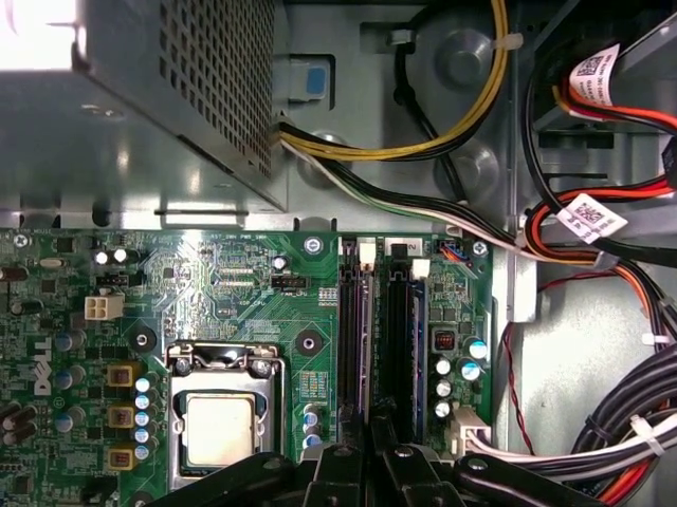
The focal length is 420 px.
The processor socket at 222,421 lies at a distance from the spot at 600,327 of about 179mm.
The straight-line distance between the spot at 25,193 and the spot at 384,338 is 142mm.
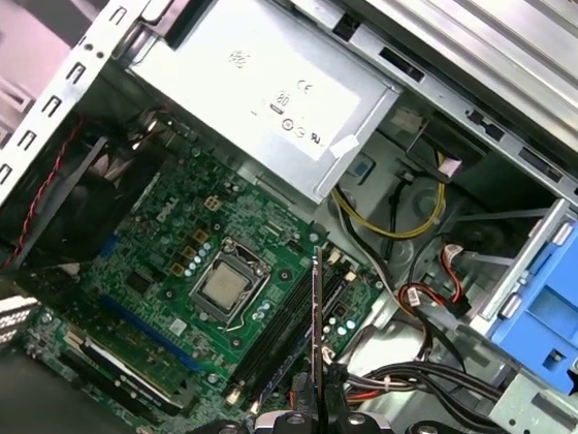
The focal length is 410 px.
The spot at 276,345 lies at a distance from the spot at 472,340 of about 164mm.
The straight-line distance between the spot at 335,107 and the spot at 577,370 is 197mm.
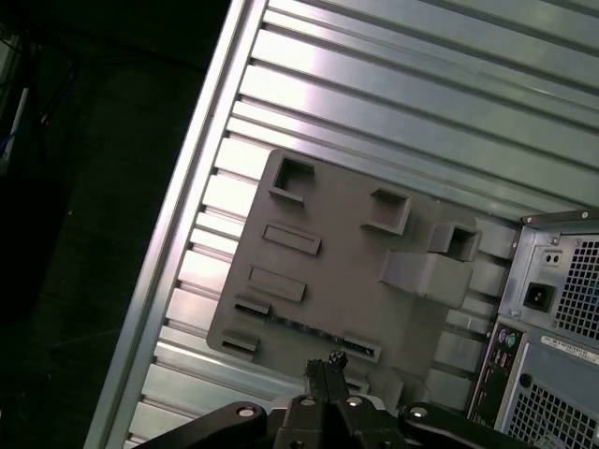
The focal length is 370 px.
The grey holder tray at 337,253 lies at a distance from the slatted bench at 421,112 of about 168mm.
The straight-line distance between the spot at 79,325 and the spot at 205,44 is 968mm.
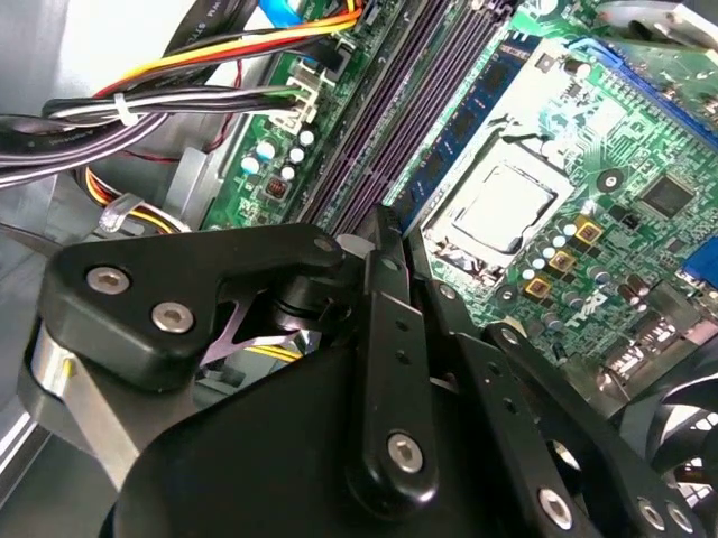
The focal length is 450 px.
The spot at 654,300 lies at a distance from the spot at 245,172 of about 222mm.
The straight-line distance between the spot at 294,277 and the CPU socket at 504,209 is 135mm.
